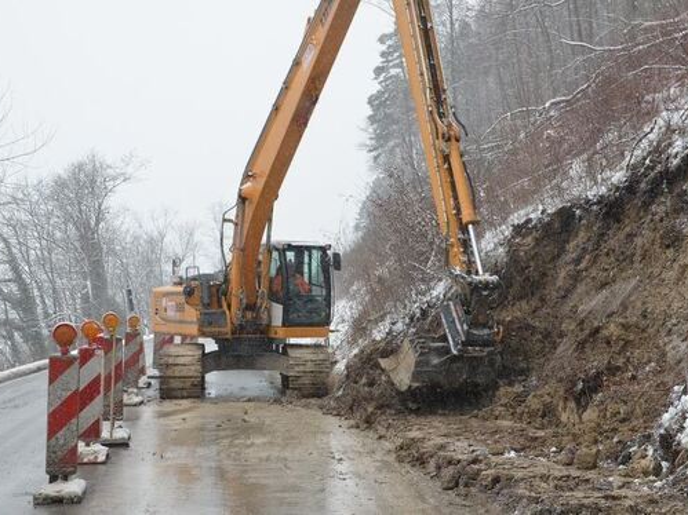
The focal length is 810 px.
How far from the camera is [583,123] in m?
12.6

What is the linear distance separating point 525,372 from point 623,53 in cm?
600

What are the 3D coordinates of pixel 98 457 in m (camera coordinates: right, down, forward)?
(-2.32, 1.90, 7.74)

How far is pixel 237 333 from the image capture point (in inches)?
572

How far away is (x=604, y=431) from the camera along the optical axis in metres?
6.64

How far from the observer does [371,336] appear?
16178 mm

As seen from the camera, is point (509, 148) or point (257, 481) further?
point (509, 148)

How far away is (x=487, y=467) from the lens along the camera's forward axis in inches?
252

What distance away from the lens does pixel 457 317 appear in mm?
8834

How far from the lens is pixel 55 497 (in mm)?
6226

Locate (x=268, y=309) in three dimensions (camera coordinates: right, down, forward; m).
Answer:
(-1.37, 0.94, 14.65)

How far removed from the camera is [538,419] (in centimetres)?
808

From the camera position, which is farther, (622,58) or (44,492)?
(622,58)

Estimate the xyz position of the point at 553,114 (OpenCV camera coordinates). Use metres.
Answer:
(3.88, -2.64, 14.78)

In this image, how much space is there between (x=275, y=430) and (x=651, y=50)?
7841mm

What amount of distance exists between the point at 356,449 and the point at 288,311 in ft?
20.6

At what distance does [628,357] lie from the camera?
24.9 ft

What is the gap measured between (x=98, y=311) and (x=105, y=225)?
875 centimetres

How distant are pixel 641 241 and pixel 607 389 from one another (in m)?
2.39

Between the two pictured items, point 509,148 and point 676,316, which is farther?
point 509,148

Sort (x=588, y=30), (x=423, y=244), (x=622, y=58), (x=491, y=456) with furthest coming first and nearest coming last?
(x=588, y=30), (x=423, y=244), (x=622, y=58), (x=491, y=456)

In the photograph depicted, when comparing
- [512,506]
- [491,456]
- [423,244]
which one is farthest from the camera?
[423,244]

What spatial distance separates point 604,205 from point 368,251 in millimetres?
15221
